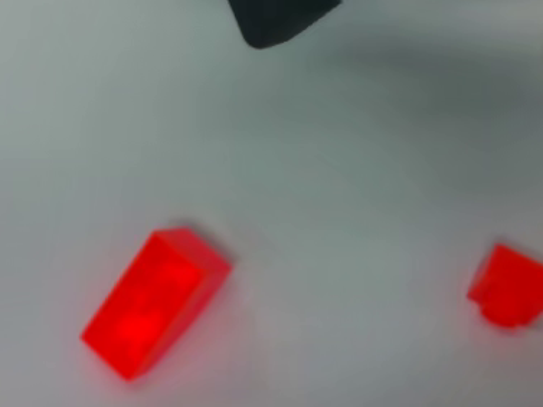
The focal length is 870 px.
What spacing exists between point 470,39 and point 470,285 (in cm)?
7.4

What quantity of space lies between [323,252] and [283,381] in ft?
0.11

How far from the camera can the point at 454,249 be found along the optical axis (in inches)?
8.73

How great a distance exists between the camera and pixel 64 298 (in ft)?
0.68

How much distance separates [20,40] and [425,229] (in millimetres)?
121

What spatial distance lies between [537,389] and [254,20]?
0.374ft

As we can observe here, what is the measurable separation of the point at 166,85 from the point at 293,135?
0.04 meters

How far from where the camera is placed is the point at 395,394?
206 millimetres

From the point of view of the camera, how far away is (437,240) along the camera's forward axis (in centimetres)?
22.2

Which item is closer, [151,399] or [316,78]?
[151,399]

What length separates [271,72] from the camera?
240mm

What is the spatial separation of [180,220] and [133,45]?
5.5cm

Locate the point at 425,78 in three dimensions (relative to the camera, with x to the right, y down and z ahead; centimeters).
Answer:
(4.3, -3.5, 24.3)

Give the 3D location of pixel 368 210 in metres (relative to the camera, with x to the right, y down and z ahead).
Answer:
(0.025, 0.002, 0.224)

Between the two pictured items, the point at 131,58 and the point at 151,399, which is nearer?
the point at 151,399

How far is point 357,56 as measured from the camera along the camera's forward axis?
244 millimetres

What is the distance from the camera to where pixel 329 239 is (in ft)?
0.72

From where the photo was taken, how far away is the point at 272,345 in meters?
0.21

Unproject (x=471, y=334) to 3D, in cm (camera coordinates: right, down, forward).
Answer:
(4.7, 3.1, 21.3)

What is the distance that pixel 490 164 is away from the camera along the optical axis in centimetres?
23.3
